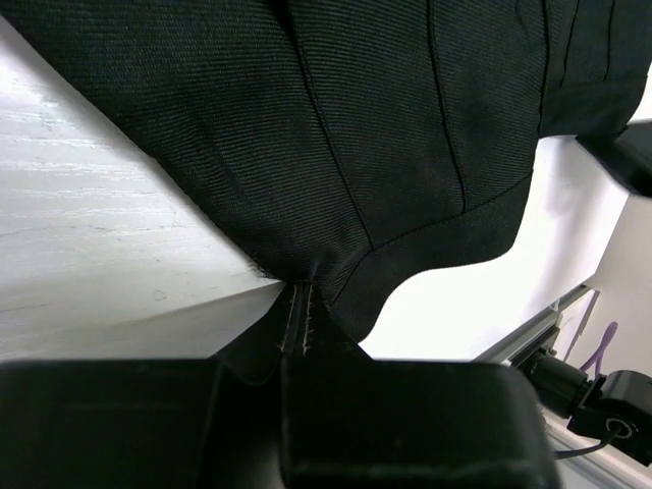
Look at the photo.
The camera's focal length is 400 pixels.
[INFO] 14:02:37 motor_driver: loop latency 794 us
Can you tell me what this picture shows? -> A gripper's dark jaws are at a piece of black ribbed fabric with stitched seams, which lies on a white surface, with some black equipment and cables off to the right.
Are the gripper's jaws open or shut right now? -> The jaws look closed, with their tips together at the edge of the fabric.
Give the depth of the point at [607, 356] relative to the camera. Answer in centimeters. Use a full sentence. -> The depth at the point at [607, 356] is 68.7 cm.
What is the depth value of the clothing near [346, 133]? Answer in centimeters. Use a full sentence. -> In this image, the depth of the clothing near [346, 133] is roughly 13.5 cm.
How far do you reckon the clothing near [346, 133] is from the point at [607, 356]? Answer in centimeters. Use a full sentence. -> The actual distance between the clothing near [346, 133] and the point at [607, 356] is close to 77.4 cm.
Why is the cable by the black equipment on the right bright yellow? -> It isn't yellow; the coloured cable there is purple.
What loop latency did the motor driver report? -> It reported a loop latency of 794 us.
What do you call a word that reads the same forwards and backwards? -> A palindrome
